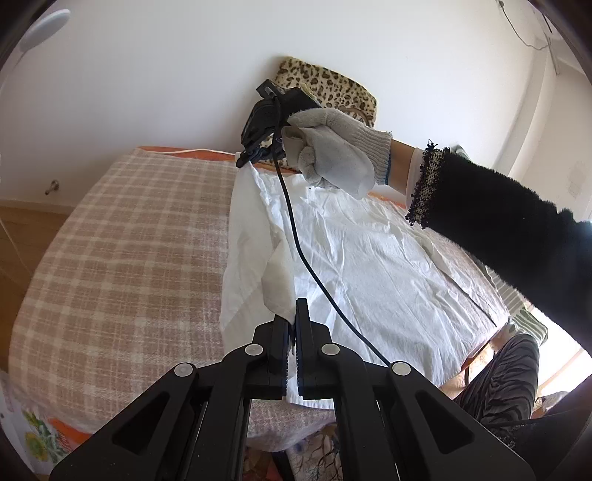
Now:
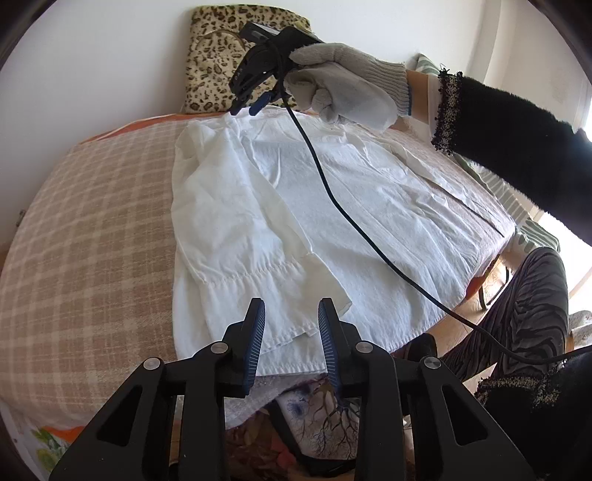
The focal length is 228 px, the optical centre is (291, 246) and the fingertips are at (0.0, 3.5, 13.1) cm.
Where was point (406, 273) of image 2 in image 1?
[425, 352]
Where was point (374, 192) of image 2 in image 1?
[408, 284]
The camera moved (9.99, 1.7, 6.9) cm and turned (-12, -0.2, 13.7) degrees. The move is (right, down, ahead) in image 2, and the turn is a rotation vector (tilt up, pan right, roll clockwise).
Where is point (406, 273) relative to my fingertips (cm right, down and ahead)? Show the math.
In image 1: (425, 352)
Lens distortion: too large to triangulate
Estimated depth ≈ 21.4 cm
Right of the camera ≈ 12.0 cm
Down from the camera ≈ 2.8 cm
From the fingertips = (right, down, depth) - fingertips = (12.0, 2.8, 21.4) - (0.0, 3.5, 13.1) = (12.0, -0.7, 8.3) cm
Between the fingers? no
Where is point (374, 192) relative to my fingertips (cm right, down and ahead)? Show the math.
In image 1: (408, 284)
Lens distortion: too large to triangulate
Estimated depth ≈ 31.2 cm
Right of the camera ≈ 12.1 cm
Down from the camera ≈ -7.9 cm
From the fingertips = (right, down, depth) - fingertips = (12.1, -7.9, 31.2) - (0.0, 3.5, 13.1) = (12.1, -11.4, 18.1) cm
Between the fingers? no
